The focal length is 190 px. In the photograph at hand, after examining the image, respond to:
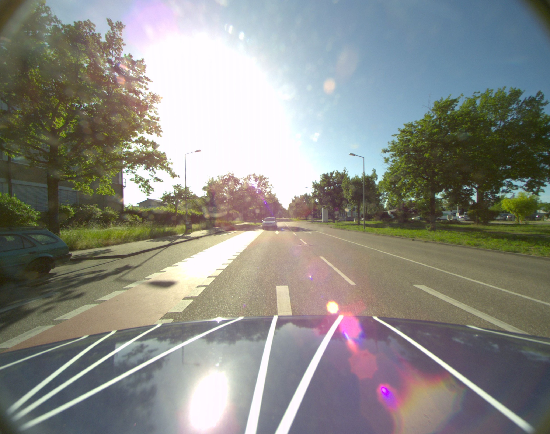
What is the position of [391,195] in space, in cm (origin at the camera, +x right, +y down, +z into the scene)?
(1023, -214, 1710)

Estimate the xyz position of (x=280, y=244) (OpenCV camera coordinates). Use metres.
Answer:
(0.27, 1.53, 11.72)

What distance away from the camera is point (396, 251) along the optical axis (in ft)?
31.5

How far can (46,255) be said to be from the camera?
18.7 ft

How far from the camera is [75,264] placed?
7555 millimetres

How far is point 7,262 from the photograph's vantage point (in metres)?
4.84

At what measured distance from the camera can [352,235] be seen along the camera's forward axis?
1756cm

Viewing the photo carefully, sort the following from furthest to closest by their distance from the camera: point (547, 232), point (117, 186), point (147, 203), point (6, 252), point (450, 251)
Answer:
point (147, 203)
point (117, 186)
point (547, 232)
point (450, 251)
point (6, 252)

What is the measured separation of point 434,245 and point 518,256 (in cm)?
373

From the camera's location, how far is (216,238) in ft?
54.2

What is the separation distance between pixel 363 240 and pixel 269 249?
764 centimetres

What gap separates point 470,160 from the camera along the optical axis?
519 inches

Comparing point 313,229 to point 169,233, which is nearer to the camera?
point 169,233

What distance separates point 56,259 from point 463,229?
28091 millimetres

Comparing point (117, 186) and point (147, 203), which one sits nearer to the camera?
point (117, 186)

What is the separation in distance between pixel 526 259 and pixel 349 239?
8.04 metres

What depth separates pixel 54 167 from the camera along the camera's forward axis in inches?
390

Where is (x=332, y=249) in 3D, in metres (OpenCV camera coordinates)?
(2.86, 1.55, 9.78)

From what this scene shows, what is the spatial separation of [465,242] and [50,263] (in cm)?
1772

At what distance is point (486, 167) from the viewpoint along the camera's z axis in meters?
10.6

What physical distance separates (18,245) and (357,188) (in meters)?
29.3

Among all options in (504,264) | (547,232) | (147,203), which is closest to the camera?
(504,264)
